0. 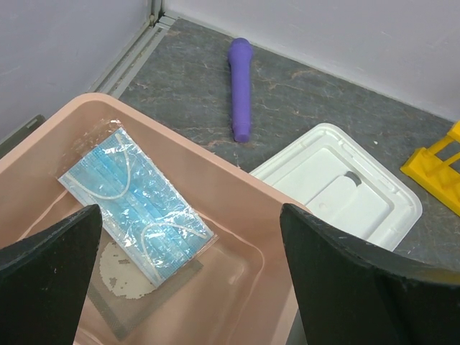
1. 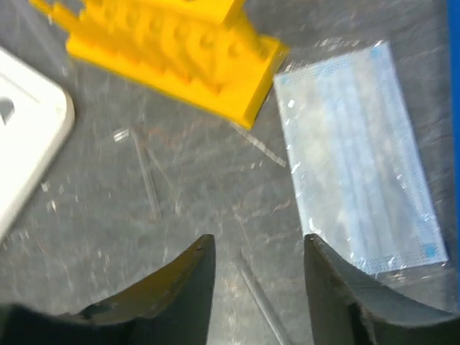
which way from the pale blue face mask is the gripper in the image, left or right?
Left.
